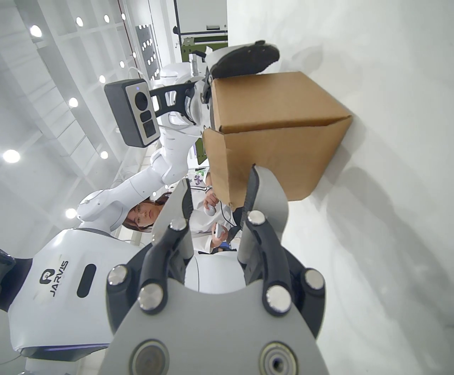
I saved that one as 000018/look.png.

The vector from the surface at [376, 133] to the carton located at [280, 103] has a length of 5.7 cm.
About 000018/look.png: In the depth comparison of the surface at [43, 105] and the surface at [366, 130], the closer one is the surface at [366, 130].
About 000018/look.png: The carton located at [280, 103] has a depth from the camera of 10.9 cm.
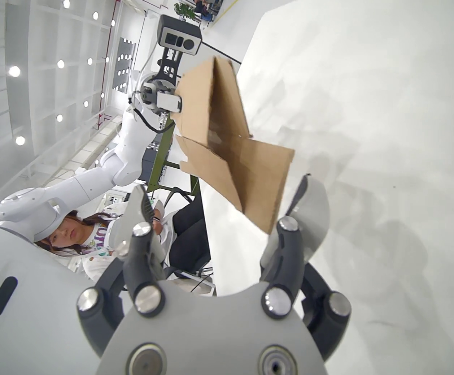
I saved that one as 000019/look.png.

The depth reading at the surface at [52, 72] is 372.3 cm.
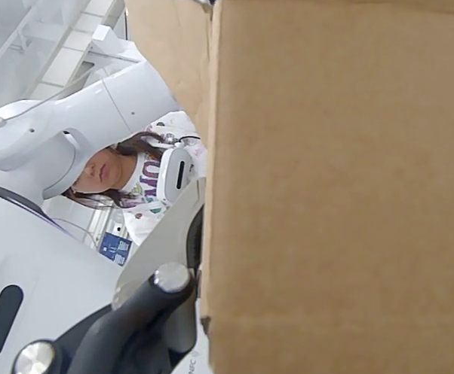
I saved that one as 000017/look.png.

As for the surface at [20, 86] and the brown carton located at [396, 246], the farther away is the surface at [20, 86].
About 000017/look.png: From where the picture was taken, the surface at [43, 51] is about 546.2 cm away.
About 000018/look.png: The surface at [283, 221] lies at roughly 8.8 cm from the camera.
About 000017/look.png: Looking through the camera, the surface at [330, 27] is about 8.1 cm away.
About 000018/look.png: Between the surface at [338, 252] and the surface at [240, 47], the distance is 17.2 cm.
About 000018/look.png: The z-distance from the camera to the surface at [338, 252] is 12.9 cm.
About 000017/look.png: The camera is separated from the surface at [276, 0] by 8.2 cm.
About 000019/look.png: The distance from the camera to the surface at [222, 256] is 42.2 cm.
